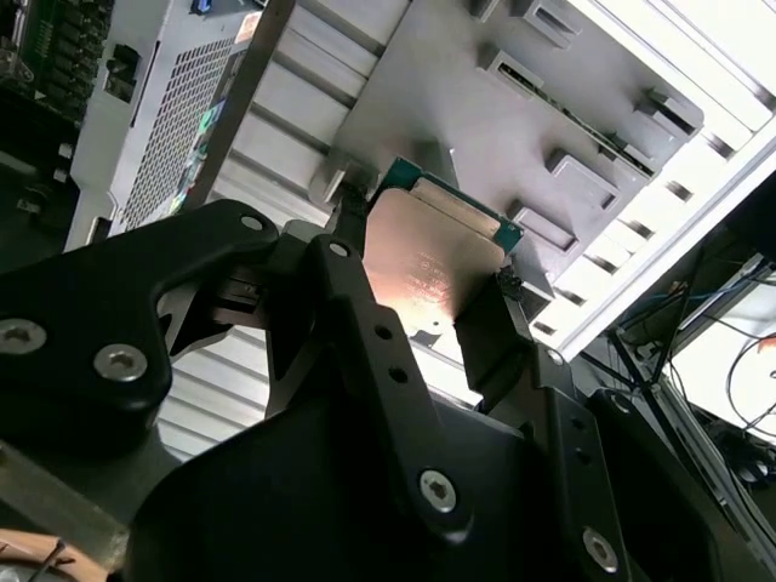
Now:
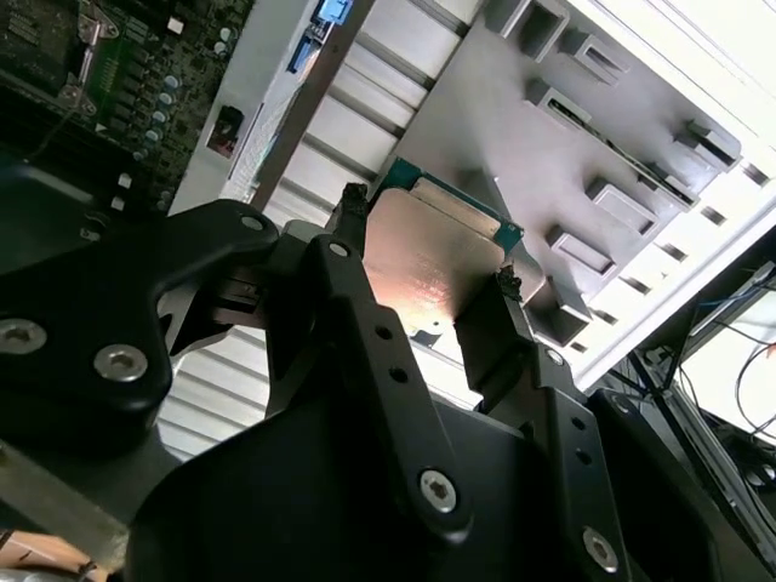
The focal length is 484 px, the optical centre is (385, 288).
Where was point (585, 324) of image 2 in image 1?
[546, 302]
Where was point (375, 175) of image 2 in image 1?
[327, 147]
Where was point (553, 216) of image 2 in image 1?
[514, 190]
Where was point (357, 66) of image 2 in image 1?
[301, 30]
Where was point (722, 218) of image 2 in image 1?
[688, 193]
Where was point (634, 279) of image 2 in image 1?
[601, 258]
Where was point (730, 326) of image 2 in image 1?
[720, 320]
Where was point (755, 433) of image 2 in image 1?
[748, 428]
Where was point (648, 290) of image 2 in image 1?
[615, 269]
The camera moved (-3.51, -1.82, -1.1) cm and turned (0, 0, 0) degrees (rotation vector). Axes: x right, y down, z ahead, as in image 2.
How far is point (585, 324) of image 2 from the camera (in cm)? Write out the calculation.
Same point in image 1: (546, 302)
Lens distortion: small
Without the rotation = (546, 302) rotated by (0, 0, 0) degrees = (546, 302)
Disparity in x = 546 - 585 = -39 px
Pixels from centre = 546 - 385 = 161 px
Depth = (focal length × move right - pixels from centre × move ahead) / disparity = (484 × (-3.51) - 161 × (-1.1)) / (-39) = (-1698.84 - (-177.1)) / (-39) = -1521.74 / (-39) = 39.0 cm
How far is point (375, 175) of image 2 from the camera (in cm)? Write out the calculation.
Same point in image 1: (327, 147)
Lens distortion: small
Without the rotation = (327, 147) rotated by (0, 0, 0) degrees = (327, 147)
Disparity in x = 327 - 375 = -48 px
Pixels from centre = 327 - 385 = -58 px
Depth = (focal length × move right - pixels from centre × move ahead) / disparity = (484 × (-3.51) - (-58) × (-1.1)) / (-48) = (-1698.84 - 63.8) / (-48) = -1762.64 / (-48) = 36.7 cm
